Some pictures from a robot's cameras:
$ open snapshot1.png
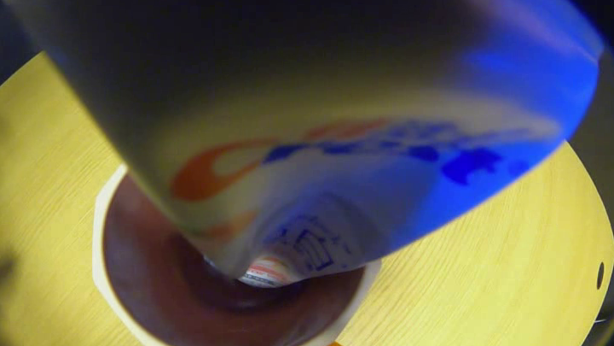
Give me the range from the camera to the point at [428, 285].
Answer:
roughly 17 cm
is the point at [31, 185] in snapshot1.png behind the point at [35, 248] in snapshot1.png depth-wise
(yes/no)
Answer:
yes
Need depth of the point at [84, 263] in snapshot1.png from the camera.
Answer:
roughly 14 cm
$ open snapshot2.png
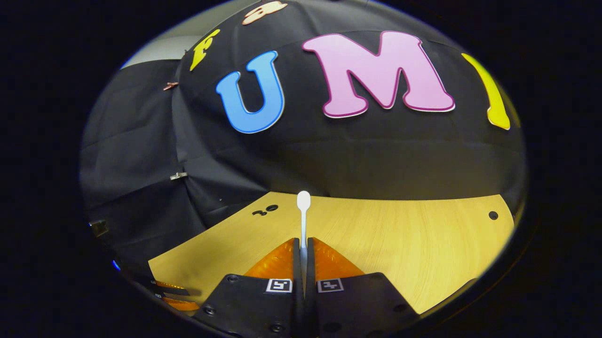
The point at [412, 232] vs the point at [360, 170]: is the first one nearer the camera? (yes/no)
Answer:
yes
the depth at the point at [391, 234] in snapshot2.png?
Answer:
roughly 29 cm
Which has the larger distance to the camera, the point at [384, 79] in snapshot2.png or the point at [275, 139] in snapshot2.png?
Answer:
the point at [275, 139] in snapshot2.png
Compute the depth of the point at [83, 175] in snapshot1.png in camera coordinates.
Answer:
roughly 17 cm
